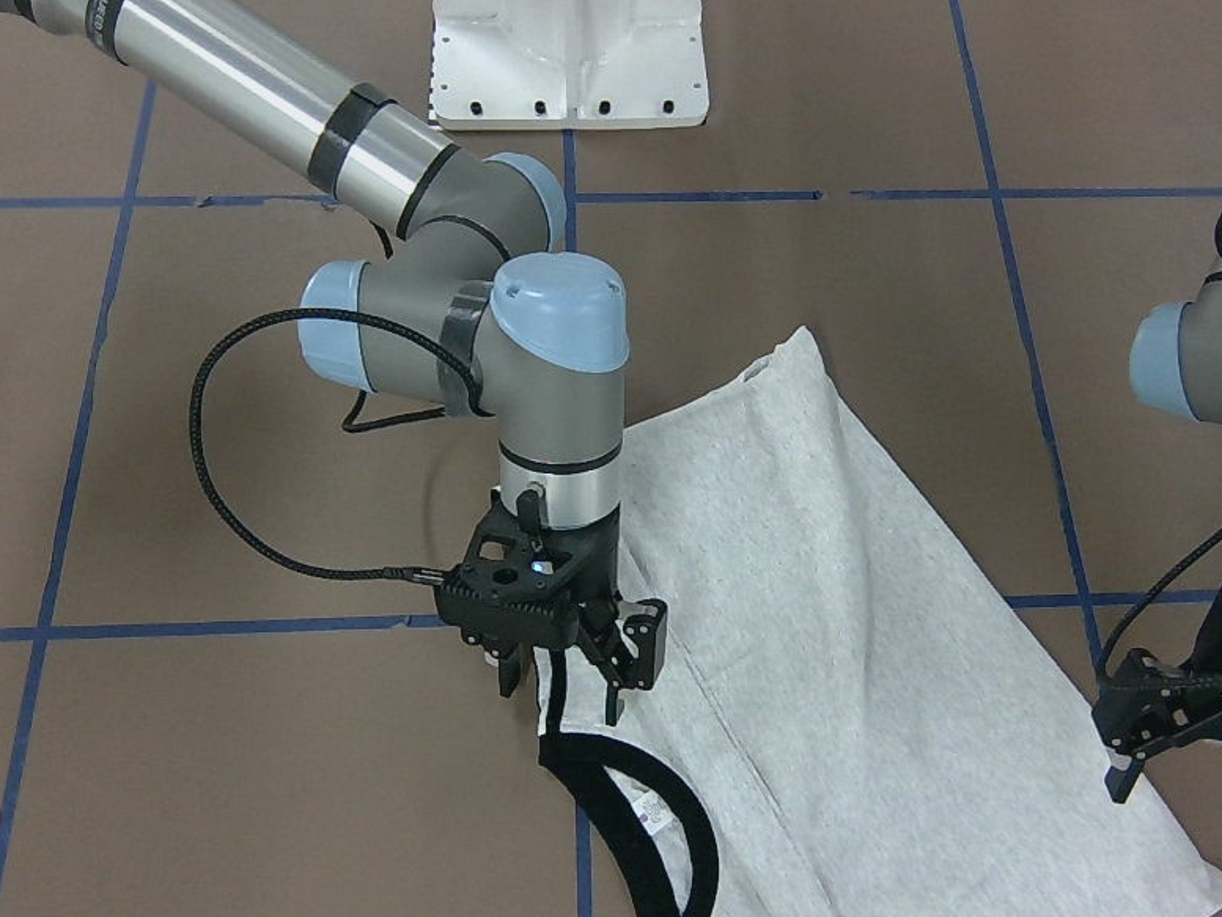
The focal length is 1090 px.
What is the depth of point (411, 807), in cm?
77.3
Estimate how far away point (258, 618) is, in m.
0.821
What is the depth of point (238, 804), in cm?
76.7
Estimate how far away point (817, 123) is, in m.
1.054
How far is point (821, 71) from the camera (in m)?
1.075
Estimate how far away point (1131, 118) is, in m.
1.069
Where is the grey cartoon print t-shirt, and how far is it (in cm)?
(890, 821), 77.0 cm
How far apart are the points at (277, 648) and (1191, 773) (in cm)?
68.7
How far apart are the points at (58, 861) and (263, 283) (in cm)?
47.9
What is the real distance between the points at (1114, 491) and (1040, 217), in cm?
28.1
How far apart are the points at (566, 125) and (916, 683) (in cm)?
59.8
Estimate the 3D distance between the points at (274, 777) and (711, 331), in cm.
50.0
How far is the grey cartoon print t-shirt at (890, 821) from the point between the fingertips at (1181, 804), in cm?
18.9
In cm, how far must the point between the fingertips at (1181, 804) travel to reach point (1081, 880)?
9.7
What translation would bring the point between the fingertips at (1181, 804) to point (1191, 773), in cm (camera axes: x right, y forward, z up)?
6.1, 11.1, -1.0
